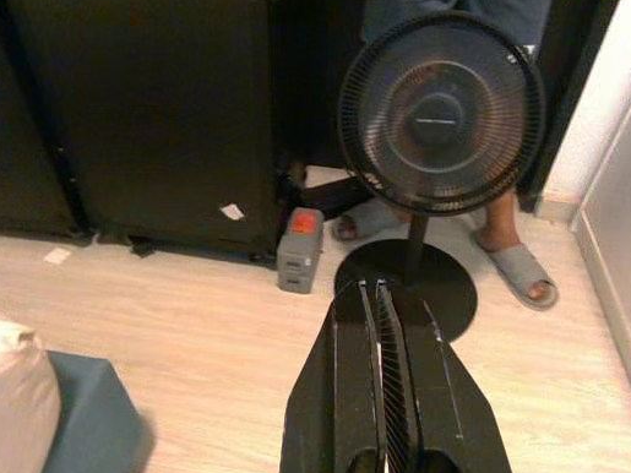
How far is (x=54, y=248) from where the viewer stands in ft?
4.000

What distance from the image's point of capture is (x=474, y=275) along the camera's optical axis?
117.2 centimetres

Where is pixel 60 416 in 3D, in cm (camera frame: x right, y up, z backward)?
(-30.3, -21.3, -59.7)

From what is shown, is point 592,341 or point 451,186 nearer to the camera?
point 451,186

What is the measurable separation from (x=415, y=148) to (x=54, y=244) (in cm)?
91.2

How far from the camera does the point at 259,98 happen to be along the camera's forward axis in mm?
870

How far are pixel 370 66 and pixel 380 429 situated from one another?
2.648ft

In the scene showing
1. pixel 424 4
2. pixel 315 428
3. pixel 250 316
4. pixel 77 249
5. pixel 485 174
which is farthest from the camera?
pixel 77 249

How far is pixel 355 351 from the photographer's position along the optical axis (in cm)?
8.0

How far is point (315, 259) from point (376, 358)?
3.412 ft

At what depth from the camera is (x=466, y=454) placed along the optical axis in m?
0.066

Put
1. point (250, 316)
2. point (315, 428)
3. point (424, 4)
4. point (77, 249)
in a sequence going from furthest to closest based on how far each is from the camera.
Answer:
point (77, 249), point (250, 316), point (424, 4), point (315, 428)

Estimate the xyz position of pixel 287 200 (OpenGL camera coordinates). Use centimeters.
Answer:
(-6.2, 7.9, -110.2)

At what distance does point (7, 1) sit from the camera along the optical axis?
0.841 meters

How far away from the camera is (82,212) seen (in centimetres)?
115.1

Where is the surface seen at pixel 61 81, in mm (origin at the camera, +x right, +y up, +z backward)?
(-463, 283, -919)

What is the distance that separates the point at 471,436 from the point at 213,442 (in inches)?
35.12

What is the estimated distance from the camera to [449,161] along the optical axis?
841 mm

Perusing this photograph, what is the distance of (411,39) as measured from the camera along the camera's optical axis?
0.784m

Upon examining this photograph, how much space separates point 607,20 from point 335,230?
2.453 feet

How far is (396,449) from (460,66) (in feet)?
2.615

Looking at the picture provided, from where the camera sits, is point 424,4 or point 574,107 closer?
point 424,4

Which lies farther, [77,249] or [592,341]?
[77,249]
